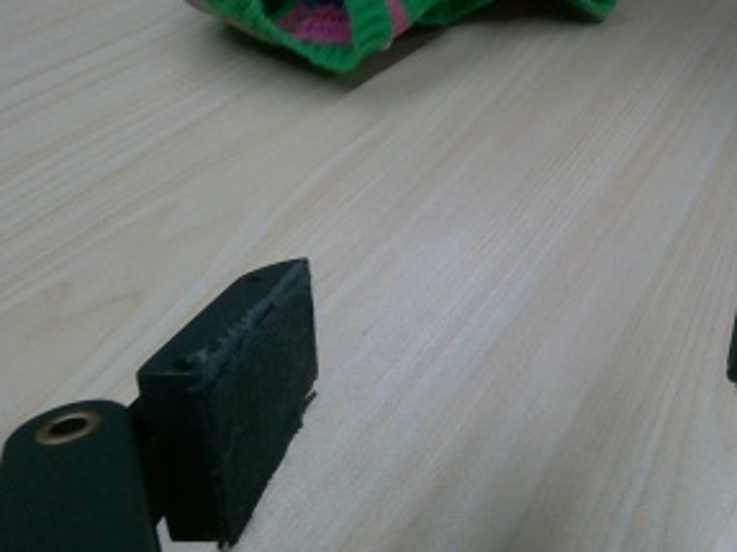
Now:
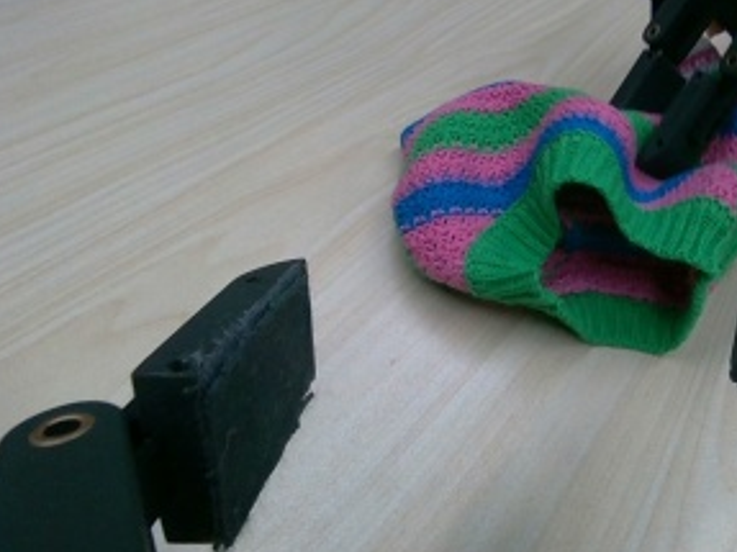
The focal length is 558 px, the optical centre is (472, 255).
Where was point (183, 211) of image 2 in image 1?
[132, 181]
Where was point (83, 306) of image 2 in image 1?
[27, 291]
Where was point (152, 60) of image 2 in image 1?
[92, 16]
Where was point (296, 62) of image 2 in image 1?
hidden
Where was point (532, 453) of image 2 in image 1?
[517, 421]
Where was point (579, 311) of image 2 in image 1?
moved
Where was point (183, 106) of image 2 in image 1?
[128, 66]
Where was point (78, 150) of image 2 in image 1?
[13, 120]
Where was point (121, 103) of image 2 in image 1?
[60, 66]
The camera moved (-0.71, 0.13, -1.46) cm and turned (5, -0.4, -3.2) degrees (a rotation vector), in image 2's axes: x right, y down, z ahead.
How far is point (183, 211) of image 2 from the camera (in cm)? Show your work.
Same point in image 1: (132, 181)
Lens distortion: small
Without the rotation = (132, 181) rotated by (-5, 0.4, 3.2) degrees = (144, 212)
Disparity in x = 144 - 183 = -39 px
Pixels from centre = 144 - 472 = -328 px
Depth = (focal length * move right - pixels from centre * move ahead) / disparity = (558 * (-0.71) - (-328) * (-1.46)) / (-39) = (-396.18 - 478.88) / (-39) = -875.06 / (-39) = 22.4 cm
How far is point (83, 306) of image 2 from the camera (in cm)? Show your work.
Same point in image 1: (27, 291)
Lens distortion: small
Without the rotation = (27, 291) rotated by (-5, 0.4, 3.2) degrees = (27, 315)
Disparity in x = 27 - 83 = -56 px
Pixels from centre = 27 - 472 = -445 px
Depth = (focal length * move right - pixels from centre * move ahead) / disparity = (558 * (-0.71) - (-445) * (-1.46)) / (-56) = (-396.18 - 649.7) / (-56) = -1045.88 / (-56) = 18.7 cm
